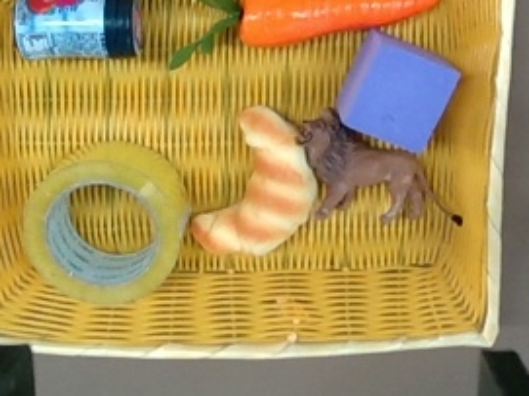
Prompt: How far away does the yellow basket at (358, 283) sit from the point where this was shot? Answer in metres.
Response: 0.581 metres

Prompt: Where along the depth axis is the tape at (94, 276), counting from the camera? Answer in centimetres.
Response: 55.3 centimetres

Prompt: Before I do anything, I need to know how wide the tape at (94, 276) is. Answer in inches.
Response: 4.8 inches

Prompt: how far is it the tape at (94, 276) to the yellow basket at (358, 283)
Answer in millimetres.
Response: 197 millimetres

